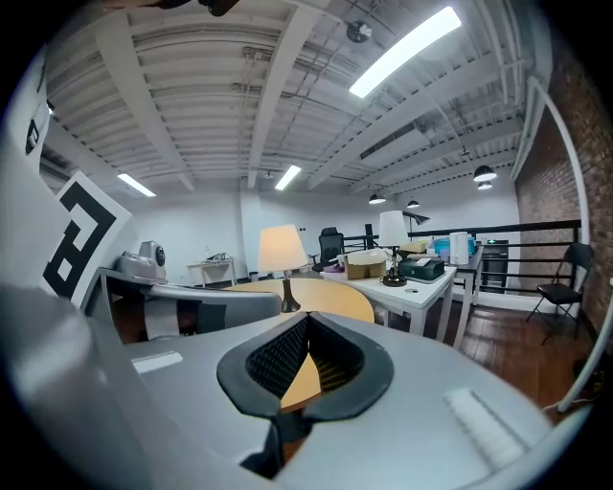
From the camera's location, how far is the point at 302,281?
1.015 metres

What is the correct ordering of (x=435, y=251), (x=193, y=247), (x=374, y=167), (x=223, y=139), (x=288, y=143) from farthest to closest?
1. (x=374, y=167)
2. (x=193, y=247)
3. (x=288, y=143)
4. (x=223, y=139)
5. (x=435, y=251)

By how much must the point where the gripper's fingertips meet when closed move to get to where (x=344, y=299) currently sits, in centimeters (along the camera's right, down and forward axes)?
(17.6, 22.1, 53.8)

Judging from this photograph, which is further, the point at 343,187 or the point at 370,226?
the point at 343,187

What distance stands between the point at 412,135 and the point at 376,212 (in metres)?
4.349

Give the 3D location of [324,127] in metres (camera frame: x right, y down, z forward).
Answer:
(0.278, -2.018, 2.169)

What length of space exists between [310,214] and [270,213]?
1.339 meters

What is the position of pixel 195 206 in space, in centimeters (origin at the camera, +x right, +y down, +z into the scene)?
(-304.8, -94.9, 327.2)

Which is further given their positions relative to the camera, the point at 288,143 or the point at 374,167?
the point at 374,167

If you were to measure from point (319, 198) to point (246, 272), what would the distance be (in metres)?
3.369

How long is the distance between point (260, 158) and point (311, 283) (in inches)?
99.60

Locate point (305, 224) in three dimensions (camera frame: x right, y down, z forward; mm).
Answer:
(-114, -552, 4684)

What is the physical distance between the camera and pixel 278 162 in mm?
3221

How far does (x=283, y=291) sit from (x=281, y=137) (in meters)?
2.711

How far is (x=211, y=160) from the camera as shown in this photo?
8.544 feet

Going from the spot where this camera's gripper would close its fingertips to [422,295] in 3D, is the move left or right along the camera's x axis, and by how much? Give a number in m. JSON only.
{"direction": "right", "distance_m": 0.487}

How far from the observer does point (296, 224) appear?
14.959 ft

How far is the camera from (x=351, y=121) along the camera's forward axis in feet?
6.562

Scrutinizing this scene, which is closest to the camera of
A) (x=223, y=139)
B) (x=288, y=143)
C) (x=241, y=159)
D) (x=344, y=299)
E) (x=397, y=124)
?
(x=344, y=299)

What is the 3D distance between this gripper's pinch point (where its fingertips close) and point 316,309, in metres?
0.520

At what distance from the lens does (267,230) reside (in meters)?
0.540

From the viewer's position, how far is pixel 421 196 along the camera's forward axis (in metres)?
4.420

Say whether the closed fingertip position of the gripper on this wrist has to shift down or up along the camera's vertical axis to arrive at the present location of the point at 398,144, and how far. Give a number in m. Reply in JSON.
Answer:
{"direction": "up", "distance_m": 1.896}

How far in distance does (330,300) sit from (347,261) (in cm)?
29.8

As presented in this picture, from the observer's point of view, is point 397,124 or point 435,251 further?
point 397,124

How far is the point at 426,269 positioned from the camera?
2.020 ft

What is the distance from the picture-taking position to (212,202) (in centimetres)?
348.2
